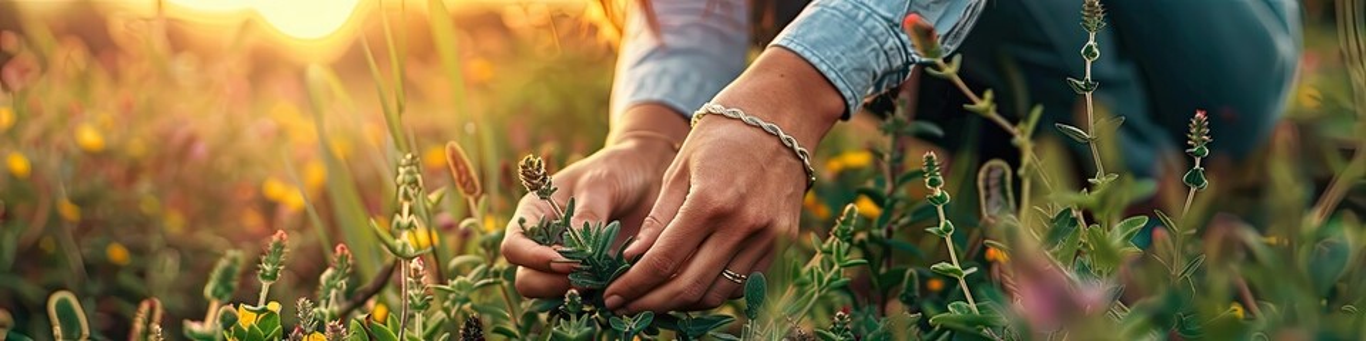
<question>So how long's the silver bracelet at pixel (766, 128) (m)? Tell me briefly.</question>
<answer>Measured along its longest side, the silver bracelet at pixel (766, 128) is about 0.063 metres.</answer>
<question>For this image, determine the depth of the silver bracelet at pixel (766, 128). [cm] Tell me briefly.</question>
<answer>The distance from the camera to the silver bracelet at pixel (766, 128) is 98.8 centimetres.</answer>
